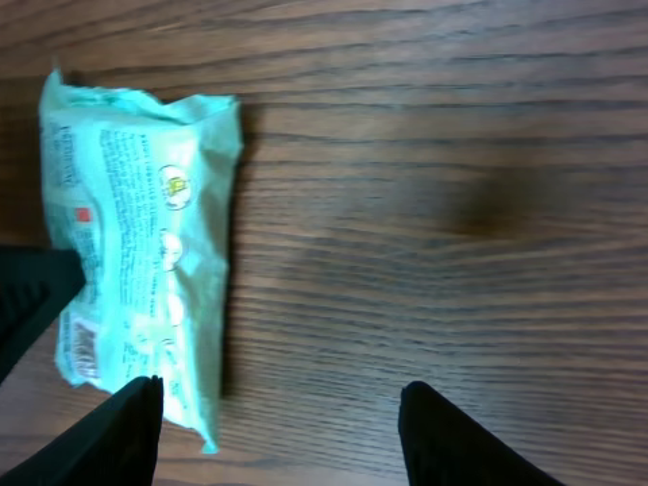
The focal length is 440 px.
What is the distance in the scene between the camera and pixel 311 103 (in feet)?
0.446

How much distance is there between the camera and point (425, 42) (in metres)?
0.125

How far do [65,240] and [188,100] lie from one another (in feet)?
0.231

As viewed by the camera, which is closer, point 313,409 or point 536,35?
point 536,35

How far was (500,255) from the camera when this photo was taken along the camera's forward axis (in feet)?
0.439

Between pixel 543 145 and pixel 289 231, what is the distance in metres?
0.078

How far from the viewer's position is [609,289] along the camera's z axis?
0.423 feet

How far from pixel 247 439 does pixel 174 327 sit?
0.063 m

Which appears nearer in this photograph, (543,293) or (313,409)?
(543,293)

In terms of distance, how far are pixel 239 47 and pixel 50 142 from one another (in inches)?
2.73

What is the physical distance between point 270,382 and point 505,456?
112 millimetres

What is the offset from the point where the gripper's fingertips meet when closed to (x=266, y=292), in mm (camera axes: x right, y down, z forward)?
(-12, -17, 61)

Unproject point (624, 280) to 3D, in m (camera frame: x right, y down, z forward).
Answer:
(0.082, 0.010, 0.128)

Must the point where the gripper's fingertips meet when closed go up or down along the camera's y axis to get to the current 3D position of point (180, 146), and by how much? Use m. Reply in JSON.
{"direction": "up", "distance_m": 0.062}

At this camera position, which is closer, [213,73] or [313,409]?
[213,73]

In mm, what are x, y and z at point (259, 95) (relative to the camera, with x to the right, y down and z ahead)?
(-21, -48, 139)

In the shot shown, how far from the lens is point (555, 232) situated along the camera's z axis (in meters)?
0.129

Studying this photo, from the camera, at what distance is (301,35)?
0.132 metres

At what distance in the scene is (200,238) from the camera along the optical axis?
0.133 m

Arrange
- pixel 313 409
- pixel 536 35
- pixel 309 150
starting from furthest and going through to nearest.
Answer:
pixel 313 409, pixel 309 150, pixel 536 35

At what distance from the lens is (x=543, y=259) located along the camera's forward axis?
0.131 m

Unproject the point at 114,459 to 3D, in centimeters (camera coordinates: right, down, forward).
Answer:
(-3.4, 3.6, 6.9)

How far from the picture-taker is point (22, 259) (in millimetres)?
136

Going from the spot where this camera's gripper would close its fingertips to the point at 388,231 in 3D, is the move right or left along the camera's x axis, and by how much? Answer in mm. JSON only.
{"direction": "right", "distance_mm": 29}

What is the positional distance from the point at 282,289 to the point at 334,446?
0.063 metres

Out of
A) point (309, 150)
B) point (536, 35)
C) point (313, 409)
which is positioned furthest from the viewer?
point (313, 409)

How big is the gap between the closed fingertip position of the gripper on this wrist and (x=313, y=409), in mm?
73
